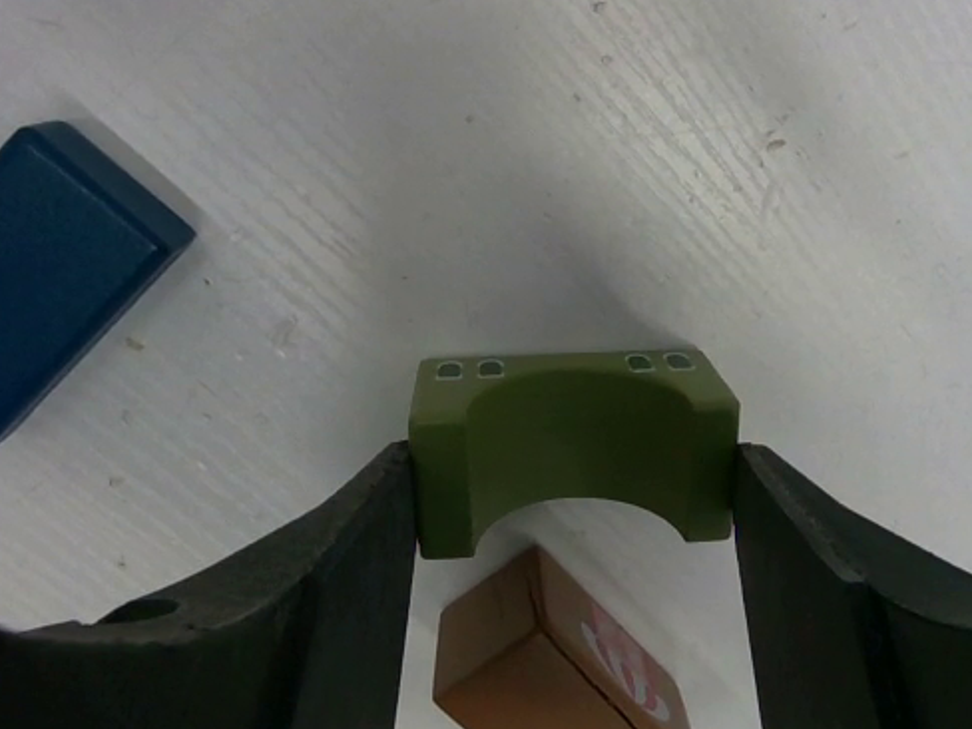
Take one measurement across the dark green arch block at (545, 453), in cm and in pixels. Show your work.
Real size ≈ 5.8 cm
Endpoints: (415, 459), (736, 446)
Size in pixels = √((736 - 415)² + (459 - 446)²) = 321 px
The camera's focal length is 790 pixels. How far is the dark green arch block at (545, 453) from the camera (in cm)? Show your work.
Depth = focal length · real size / size in pixels = 790 · 5.8 / 321 = 14.3 cm
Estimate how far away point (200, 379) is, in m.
0.157
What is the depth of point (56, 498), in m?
0.162
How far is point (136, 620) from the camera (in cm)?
6.8
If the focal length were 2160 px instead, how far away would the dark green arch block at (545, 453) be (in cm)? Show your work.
Depth = focal length · real size / size in pixels = 2160 · 5.8 / 321 = 39.0 cm
